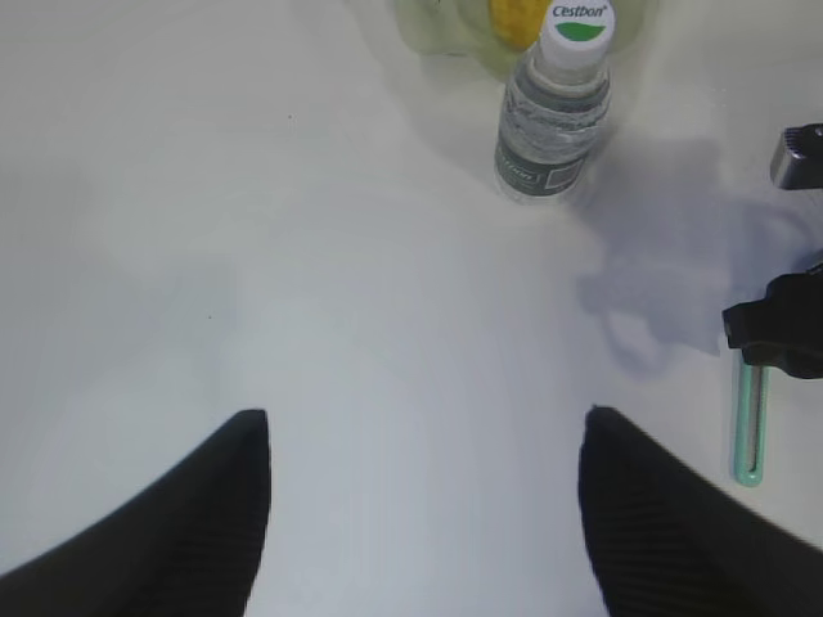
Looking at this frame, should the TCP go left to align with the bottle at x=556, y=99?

No.

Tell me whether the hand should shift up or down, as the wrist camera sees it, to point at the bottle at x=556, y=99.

Up.

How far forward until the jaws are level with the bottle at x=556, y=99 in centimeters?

Roughly 23.8cm.

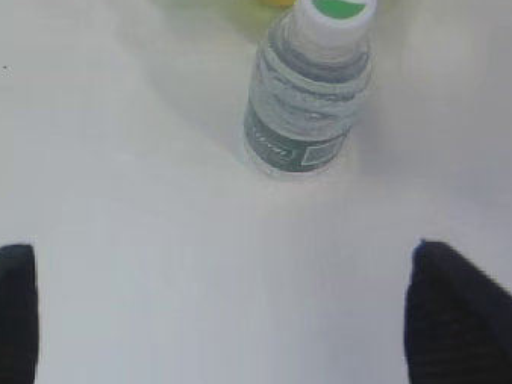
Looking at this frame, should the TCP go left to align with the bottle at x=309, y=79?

No.

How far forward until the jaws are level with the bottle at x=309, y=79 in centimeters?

Roughly 21.1cm.

